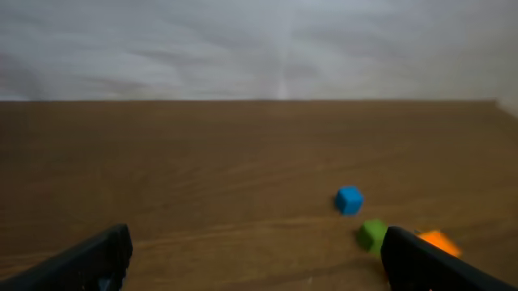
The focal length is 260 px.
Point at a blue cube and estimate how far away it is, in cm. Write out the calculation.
Position in the image: (348, 200)
Edges: (349, 186), (349, 214)
Apparent size = 214 - 186 = 28 px
Physical size ≈ 4.0 cm
Depth = focal length × physical size / apparent size = 260 × 4.0 / 28 = 37.1 cm
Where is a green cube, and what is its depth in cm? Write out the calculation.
Position in the image: (369, 235)
Edges: (367, 250), (375, 220)
Apparent size = √((375 - 367)² + (250 - 220)²) = 31 px
Physical size ≈ 3.7 cm
Depth = focal length × physical size / apparent size = 260 × 3.7 / 31 = 31.0 cm
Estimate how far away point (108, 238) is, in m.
0.09
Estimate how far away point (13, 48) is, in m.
0.49
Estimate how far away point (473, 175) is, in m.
0.49
